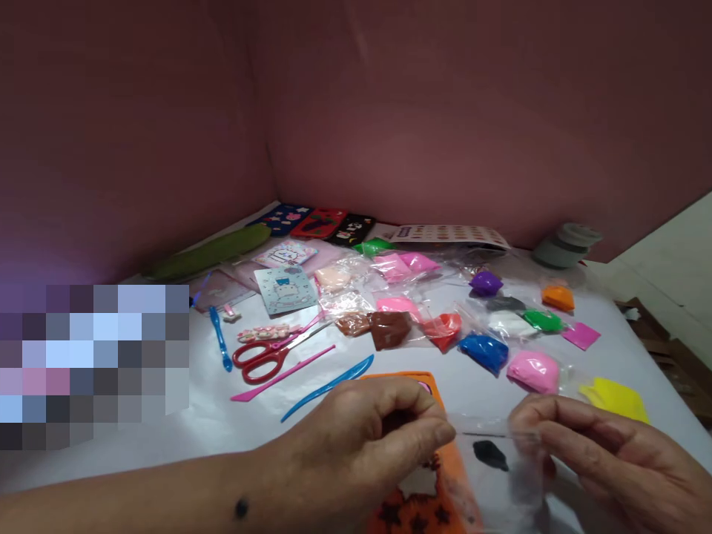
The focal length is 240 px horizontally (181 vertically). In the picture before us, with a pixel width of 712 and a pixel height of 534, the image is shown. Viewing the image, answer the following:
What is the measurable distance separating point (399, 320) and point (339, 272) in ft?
0.44

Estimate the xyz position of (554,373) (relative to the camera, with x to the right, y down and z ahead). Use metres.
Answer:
(0.206, 0.147, 0.222)

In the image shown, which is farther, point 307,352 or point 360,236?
point 360,236

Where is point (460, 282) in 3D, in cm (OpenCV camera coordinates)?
(17.6, 3.5, 37.7)

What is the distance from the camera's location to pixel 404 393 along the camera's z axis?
140mm

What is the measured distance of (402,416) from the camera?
0.525 ft

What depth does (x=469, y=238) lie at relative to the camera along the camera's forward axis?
396mm

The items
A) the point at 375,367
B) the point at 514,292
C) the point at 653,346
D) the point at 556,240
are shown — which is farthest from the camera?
the point at 653,346

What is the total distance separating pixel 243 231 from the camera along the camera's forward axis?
40.6cm

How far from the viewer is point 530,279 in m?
0.40

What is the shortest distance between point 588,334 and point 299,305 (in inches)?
16.06

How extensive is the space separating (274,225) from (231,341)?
0.997 feet

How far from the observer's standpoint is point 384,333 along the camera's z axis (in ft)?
0.90

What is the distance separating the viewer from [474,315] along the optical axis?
29.8cm

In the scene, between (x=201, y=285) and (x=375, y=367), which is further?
(x=201, y=285)

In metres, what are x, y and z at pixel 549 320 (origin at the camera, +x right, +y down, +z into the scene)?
(0.276, 0.102, 0.306)

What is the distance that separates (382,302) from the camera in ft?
1.06

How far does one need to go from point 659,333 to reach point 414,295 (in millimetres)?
1717

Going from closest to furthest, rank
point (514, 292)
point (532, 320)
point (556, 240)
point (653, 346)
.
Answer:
point (532, 320) < point (514, 292) < point (556, 240) < point (653, 346)

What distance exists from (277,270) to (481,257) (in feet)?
1.19

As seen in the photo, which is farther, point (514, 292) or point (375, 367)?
point (514, 292)

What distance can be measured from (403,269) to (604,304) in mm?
352

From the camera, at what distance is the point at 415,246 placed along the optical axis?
426 millimetres
